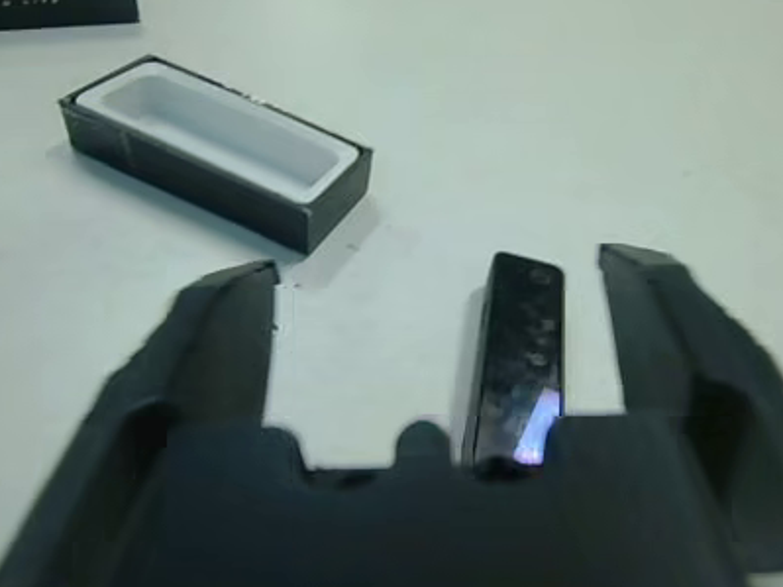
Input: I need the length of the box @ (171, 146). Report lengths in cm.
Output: 11.1 centimeters
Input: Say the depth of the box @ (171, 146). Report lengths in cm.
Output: 20.7 centimeters
